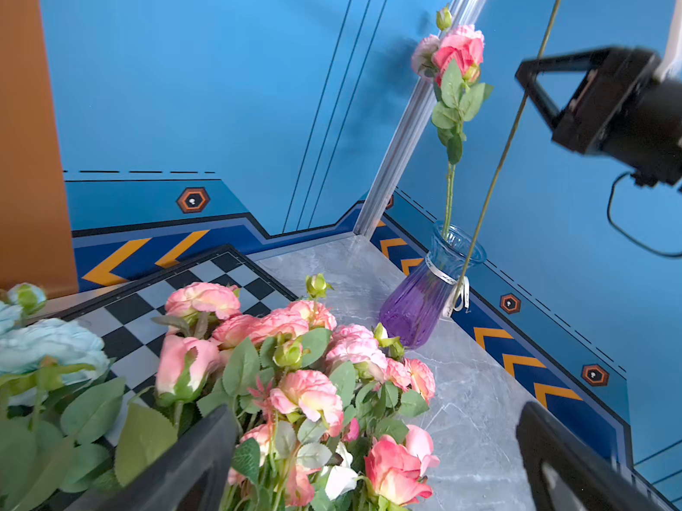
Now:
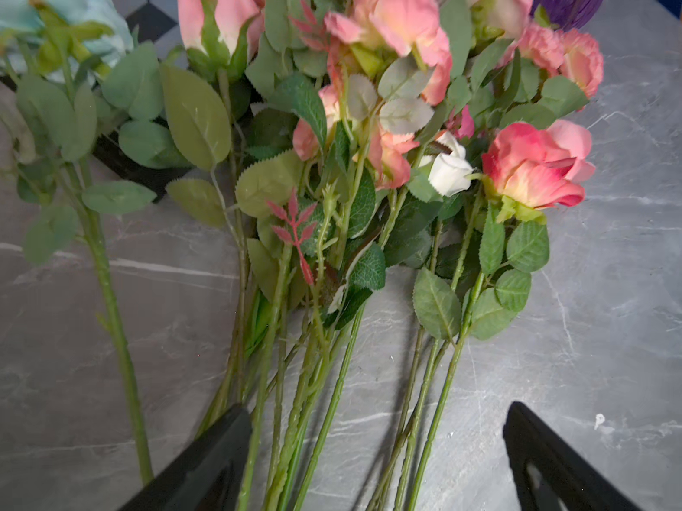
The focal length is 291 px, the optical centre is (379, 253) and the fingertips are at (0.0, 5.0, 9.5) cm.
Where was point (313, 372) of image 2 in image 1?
out of view
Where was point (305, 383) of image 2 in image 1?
out of view
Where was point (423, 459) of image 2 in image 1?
out of view
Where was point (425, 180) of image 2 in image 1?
[323, 492]
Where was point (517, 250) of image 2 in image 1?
out of view
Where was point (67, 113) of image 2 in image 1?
[29, 458]
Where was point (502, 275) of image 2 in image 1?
out of view
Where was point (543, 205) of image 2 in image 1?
[407, 502]
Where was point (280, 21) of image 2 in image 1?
[235, 374]
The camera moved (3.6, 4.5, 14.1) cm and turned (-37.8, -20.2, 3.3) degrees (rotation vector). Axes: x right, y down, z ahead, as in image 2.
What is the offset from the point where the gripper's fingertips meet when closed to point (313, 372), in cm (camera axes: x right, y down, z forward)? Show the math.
Match in image 1: out of view, so can't triangulate
Estimated depth ≈ 18.6 cm
Right of the camera ≈ -4.2 cm
Down from the camera ≈ 7.1 cm
From the fingertips = (right, down, depth) − fingertips = (-4.2, 7.1, 18.6) − (0.0, 5.0, 9.5) = (-4.2, 2.1, 9.1) cm
If I closed now, would that point be between the fingertips? no
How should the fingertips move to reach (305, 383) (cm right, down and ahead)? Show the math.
Match in image 1: out of view, so can't triangulate
Estimated depth ≈ 17.3 cm
Right of the camera ≈ -4.4 cm
Down from the camera ≈ 7.2 cm
From the fingertips = (right, down, depth) − fingertips = (-4.4, 7.2, 17.3) − (0.0, 5.0, 9.5) = (-4.4, 2.2, 7.8) cm
If I closed now, would that point be between the fingertips? no
